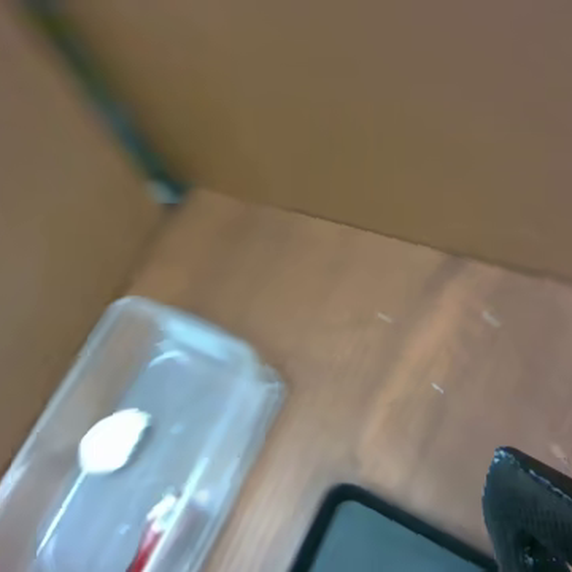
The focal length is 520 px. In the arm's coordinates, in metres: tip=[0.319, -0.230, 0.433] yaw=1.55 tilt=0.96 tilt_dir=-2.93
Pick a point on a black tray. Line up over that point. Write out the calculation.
Black tray: pixel (386, 542)
Spot straight below the gripper: (392, 544)
Gap right in the picture ≈ -0.005 m
Gap up in the picture ≈ 0.002 m
Picture right, in the arm's axes = (cos(yaw), sin(yaw)) = (cos(1.55), sin(1.55)) = (0.021, 1.000)
Picture up, in the arm's axes = (-sin(yaw), cos(yaw)) = (-1.000, 0.021)
Move = gap right × picture right + gap up × picture up = -0.005 × (0.021, 1.000) + 0.002 × (-1.000, 0.021) = (-0.002, -0.005) m
Goal = tip + move = (0.319, -0.230) + (-0.002, -0.005) = (0.317, -0.235) m
Length of the move = √((-0.002)² + (-0.005)²) = 0.005 m
Lined up before the move (within 0.02 m)? 0.005 < 0.02, so yes
